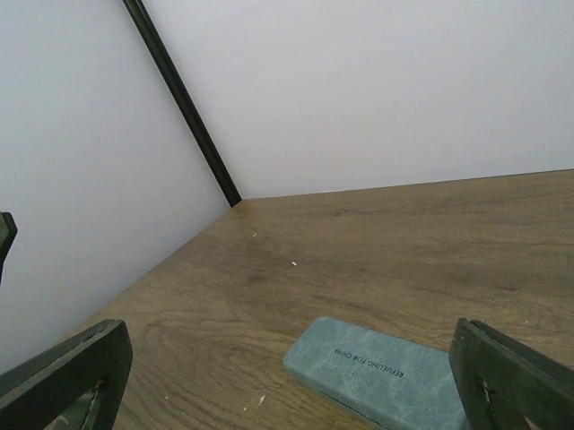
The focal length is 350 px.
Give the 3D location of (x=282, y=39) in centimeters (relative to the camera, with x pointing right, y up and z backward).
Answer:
(-0.4, 32.6, -64.8)

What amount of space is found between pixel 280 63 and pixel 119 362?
0.679m

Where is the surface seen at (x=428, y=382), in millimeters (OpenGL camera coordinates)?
(102, -120, -247)

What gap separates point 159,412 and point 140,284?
1.280 feet

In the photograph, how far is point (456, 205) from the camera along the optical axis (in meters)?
0.503

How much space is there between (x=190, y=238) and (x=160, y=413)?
58.0cm

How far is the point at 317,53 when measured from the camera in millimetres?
622

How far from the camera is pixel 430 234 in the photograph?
0.466m

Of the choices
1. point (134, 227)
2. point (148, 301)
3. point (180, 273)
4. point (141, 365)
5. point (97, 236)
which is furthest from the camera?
point (134, 227)

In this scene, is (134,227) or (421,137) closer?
(421,137)

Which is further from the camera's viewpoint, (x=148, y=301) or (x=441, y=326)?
(x=148, y=301)

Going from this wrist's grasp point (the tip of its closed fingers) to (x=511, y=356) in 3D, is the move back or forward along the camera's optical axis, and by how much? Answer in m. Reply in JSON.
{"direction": "back", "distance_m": 0.024}

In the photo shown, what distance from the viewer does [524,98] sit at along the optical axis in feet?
1.574

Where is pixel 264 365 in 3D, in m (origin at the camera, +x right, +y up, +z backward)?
(-0.023, -0.163, -0.379)

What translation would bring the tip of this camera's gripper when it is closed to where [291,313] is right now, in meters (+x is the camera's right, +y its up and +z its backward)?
(0.006, -0.089, -0.344)

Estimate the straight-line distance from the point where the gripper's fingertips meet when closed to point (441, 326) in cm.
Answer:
28.3

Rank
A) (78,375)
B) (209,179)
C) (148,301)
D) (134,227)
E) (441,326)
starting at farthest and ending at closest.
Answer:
1. (209,179)
2. (134,227)
3. (148,301)
4. (441,326)
5. (78,375)

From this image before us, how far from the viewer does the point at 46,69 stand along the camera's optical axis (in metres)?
0.698

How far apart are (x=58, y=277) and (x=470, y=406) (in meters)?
0.803

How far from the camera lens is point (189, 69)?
846mm

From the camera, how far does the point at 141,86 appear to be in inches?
33.02

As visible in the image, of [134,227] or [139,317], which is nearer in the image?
[139,317]

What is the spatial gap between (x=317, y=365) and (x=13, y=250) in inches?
25.42

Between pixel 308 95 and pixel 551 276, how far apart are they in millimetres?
504

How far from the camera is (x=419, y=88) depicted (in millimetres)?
554

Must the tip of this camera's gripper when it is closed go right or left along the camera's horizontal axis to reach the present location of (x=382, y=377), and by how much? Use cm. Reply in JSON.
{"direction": "right", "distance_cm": 7.3}

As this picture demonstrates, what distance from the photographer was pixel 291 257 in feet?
1.863
